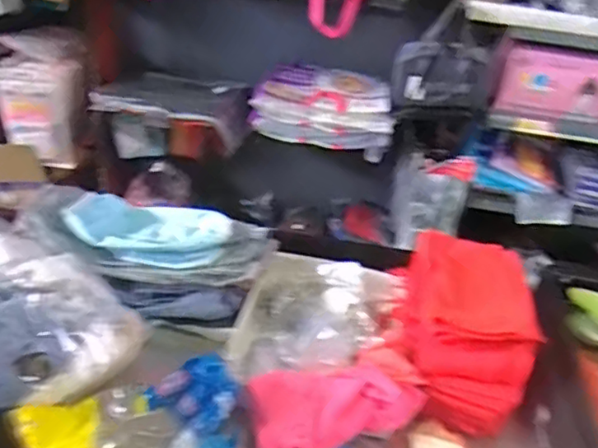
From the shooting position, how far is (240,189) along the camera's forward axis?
240.4 cm

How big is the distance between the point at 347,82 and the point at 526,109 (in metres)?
0.60

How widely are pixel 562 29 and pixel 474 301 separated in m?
0.93

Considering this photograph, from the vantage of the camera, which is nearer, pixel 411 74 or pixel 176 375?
pixel 176 375

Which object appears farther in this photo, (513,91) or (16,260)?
(513,91)

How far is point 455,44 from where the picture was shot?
159.2 centimetres

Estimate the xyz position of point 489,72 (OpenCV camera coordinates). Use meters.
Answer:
(0.520, -0.412, 1.687)

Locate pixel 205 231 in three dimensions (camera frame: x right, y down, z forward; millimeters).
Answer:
(-163, 14, 1078)

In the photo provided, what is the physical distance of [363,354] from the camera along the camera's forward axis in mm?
964

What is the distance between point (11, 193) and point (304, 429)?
1.73 metres

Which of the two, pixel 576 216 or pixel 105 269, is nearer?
pixel 105 269

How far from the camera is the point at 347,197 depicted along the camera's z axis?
7.556ft

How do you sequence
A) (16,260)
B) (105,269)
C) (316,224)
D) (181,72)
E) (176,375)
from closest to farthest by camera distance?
1. (176,375)
2. (16,260)
3. (105,269)
4. (181,72)
5. (316,224)

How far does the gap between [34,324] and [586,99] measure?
149.4cm

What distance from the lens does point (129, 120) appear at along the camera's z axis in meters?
2.06

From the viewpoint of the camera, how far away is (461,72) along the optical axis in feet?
5.44

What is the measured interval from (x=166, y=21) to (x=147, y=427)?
1394 mm

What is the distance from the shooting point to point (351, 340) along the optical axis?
3.259 feet

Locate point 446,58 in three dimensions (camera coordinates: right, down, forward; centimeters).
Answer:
(38.6, -43.3, 162.3)

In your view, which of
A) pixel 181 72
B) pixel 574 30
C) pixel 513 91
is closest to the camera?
pixel 574 30

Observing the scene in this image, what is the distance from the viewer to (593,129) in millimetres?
1724

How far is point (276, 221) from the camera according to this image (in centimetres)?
221.5

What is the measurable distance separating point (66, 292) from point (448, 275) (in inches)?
23.36
